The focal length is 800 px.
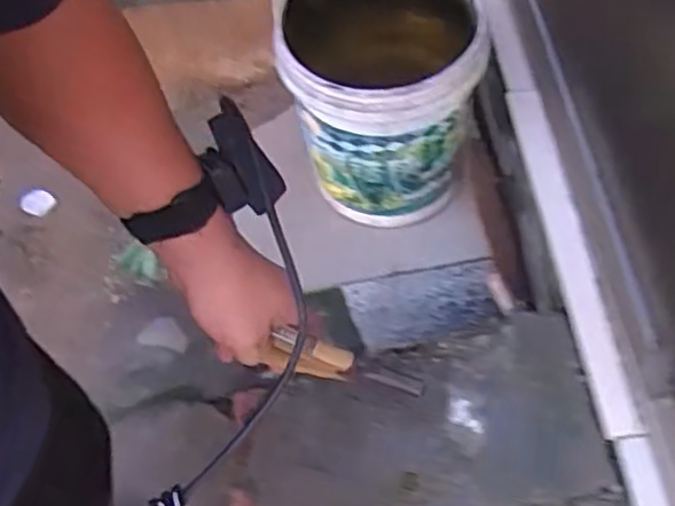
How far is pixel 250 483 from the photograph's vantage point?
1175 millimetres

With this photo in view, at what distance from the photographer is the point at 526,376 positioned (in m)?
1.075

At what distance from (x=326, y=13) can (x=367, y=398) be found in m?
0.636

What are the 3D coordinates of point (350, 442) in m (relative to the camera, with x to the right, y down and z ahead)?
(0.019, 0.272, 1.151)

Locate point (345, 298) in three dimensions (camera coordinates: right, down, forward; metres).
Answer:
(0.014, 0.077, 1.356)

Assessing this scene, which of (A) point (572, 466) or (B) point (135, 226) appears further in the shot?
(A) point (572, 466)

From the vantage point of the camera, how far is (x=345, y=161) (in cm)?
124.2

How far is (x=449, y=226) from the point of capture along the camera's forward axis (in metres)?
1.348

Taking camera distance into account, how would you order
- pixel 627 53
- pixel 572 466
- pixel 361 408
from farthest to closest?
1. pixel 627 53
2. pixel 361 408
3. pixel 572 466

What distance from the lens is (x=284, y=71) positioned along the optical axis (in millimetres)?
1150

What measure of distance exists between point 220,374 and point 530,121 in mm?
657

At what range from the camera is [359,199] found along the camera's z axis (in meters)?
1.326

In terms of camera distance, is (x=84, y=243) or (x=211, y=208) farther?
(x=84, y=243)

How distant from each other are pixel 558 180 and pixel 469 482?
0.485 metres

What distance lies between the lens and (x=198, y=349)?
1.357 meters

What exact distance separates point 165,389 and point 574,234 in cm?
71.7

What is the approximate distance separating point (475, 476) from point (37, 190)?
1.049 metres

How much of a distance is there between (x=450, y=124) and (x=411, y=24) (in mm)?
195

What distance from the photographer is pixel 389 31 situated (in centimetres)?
129.6

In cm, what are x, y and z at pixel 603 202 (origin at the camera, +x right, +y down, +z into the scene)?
(38.5, -7.4, 112.9)

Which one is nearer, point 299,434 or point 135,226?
point 135,226

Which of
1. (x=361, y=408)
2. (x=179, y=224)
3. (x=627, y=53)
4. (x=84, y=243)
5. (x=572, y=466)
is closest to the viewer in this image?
(x=179, y=224)

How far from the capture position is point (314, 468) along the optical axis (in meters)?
1.153
